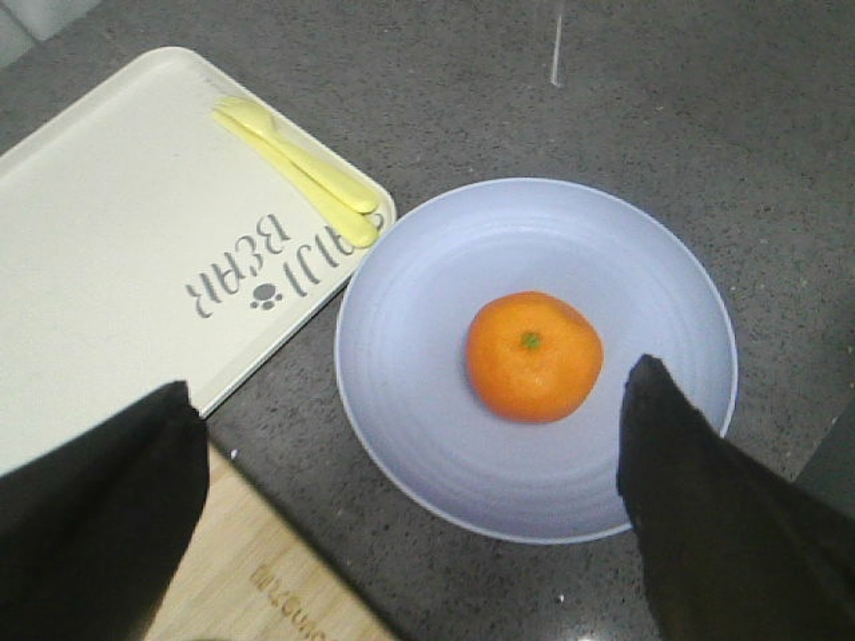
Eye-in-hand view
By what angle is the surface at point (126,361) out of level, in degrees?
1
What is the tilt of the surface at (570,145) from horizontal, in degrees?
0
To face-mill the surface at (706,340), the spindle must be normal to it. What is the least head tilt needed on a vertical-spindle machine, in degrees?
43
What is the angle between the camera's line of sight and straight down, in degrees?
25
